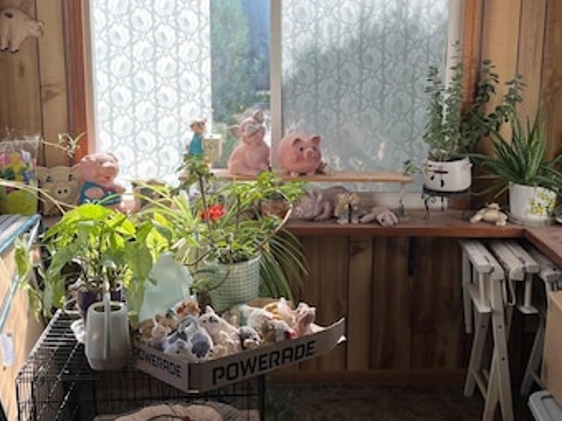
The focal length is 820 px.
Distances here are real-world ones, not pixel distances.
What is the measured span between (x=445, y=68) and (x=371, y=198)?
0.58 metres

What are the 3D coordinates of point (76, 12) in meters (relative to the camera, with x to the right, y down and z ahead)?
(-0.75, -0.73, 3.00)

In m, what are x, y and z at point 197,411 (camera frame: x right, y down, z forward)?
(-0.25, 0.61, 2.49)

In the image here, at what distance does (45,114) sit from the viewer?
3.10 metres

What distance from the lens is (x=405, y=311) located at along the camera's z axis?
332 centimetres

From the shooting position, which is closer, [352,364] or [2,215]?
[2,215]

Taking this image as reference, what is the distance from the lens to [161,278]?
2078mm

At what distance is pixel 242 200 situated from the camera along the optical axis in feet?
7.97

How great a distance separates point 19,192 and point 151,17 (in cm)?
79

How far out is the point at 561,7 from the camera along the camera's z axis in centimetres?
305

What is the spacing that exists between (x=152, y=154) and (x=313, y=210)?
65 centimetres

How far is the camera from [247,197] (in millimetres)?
2432

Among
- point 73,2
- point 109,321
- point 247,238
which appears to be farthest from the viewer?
point 73,2

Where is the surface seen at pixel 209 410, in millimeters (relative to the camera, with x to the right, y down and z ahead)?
(-216, 605, 2495)

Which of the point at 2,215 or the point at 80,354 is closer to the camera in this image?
the point at 80,354

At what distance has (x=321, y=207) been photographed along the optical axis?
306 centimetres

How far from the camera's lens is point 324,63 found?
10.1ft

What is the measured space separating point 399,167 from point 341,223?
0.37 m

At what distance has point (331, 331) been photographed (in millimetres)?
1964

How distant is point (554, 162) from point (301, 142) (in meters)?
0.96

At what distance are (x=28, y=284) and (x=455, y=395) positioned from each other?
5.77 ft

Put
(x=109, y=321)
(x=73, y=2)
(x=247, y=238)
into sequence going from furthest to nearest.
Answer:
(x=73, y=2) > (x=247, y=238) > (x=109, y=321)

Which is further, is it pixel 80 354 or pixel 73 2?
pixel 73 2
